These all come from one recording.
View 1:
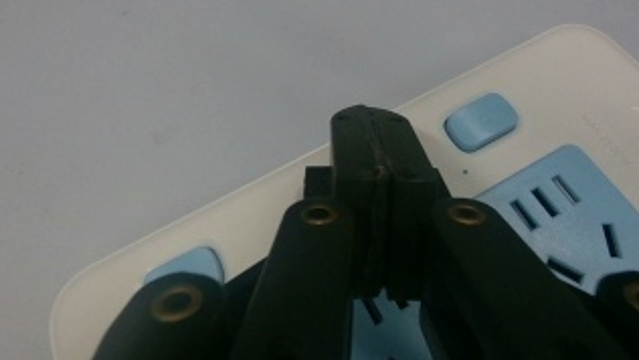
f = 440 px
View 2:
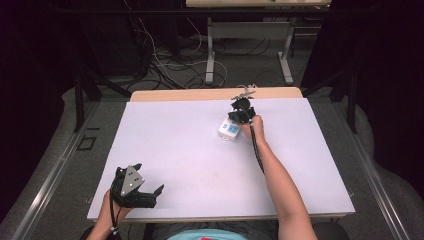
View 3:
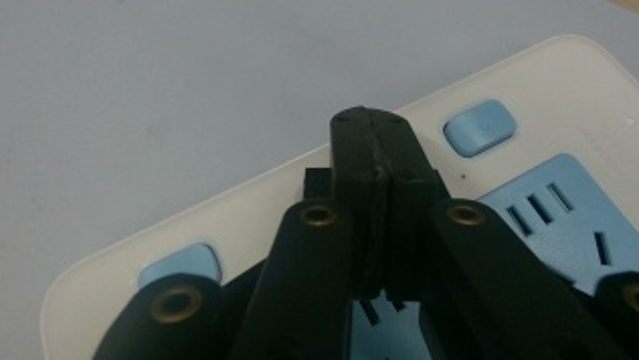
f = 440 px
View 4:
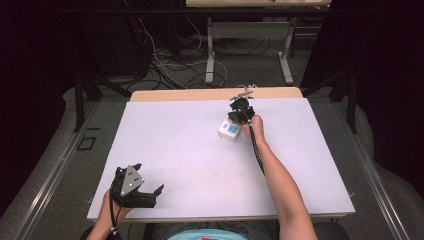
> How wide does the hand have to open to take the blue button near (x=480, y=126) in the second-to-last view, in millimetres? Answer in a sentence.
The estimated width of the blue button near (x=480, y=126) in the second-to-last view is 11 millimeters.
